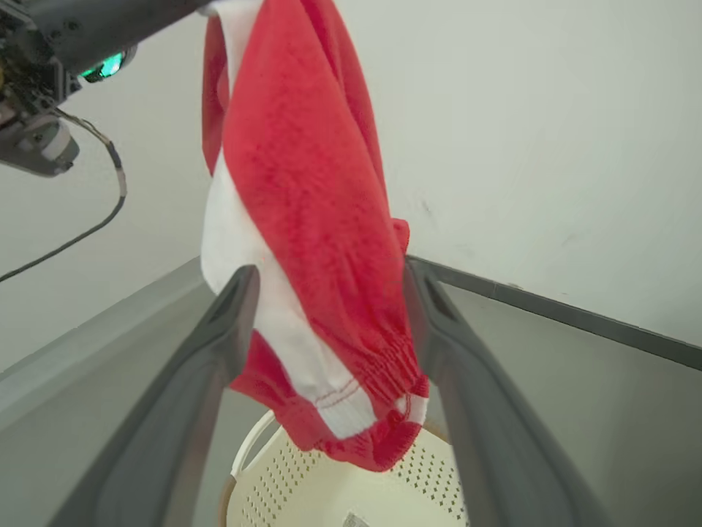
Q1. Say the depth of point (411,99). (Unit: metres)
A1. 0.674 metres

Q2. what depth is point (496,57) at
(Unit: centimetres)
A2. 55.6 centimetres

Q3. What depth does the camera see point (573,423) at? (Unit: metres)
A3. 0.583 metres

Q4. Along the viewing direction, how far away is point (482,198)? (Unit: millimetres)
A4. 679 millimetres

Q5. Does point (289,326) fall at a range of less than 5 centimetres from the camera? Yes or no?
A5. no

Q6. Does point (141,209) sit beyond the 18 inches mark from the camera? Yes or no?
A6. yes

